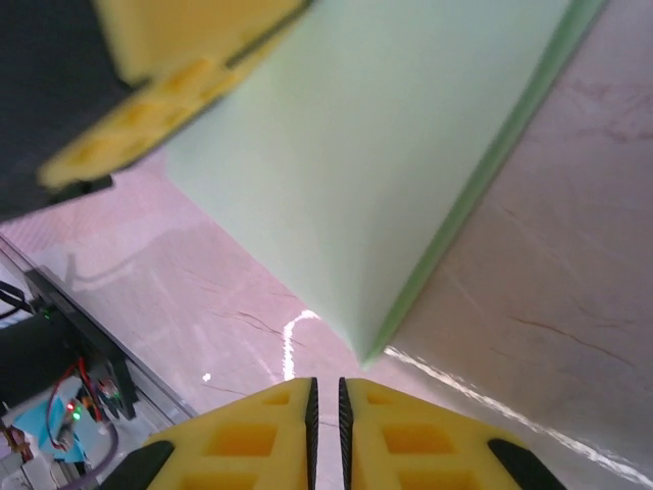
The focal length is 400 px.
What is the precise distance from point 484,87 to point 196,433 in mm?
73

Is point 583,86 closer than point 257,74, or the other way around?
point 583,86

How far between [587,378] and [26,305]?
18.31 inches

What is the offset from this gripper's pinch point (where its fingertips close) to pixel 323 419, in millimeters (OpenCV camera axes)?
(-1, 23, 42)

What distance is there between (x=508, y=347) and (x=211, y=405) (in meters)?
0.167

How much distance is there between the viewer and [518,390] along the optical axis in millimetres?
81

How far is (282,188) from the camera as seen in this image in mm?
106

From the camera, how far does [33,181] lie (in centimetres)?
6.4

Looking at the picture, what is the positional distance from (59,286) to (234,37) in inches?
14.37

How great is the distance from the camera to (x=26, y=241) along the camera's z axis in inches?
14.93

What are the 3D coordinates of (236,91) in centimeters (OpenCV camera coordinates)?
(-2.2, -4.0, 10.3)

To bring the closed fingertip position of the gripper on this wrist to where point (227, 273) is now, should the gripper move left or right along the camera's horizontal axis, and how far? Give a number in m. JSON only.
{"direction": "left", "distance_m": 0.035}

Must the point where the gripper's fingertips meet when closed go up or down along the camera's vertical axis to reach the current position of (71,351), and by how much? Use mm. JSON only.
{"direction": "down", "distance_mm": 52}

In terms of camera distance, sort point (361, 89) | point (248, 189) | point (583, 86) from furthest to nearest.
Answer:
1. point (248, 189)
2. point (361, 89)
3. point (583, 86)

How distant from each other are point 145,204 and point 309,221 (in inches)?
3.75

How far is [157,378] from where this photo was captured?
0.251 meters

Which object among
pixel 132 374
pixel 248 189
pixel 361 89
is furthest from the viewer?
pixel 132 374

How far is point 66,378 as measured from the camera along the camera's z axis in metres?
0.330

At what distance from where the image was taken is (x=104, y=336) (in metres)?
0.303

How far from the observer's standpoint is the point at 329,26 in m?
0.078

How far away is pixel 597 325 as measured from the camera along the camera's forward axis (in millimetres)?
66

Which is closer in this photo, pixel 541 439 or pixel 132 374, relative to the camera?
pixel 541 439

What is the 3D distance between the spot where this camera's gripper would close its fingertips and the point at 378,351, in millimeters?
19

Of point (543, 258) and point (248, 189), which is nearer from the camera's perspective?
point (543, 258)

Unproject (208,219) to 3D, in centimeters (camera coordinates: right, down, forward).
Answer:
(-3.9, -0.9, 13.7)

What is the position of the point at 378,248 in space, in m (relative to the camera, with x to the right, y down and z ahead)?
(0.013, 0.000, 0.091)

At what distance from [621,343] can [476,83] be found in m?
0.048
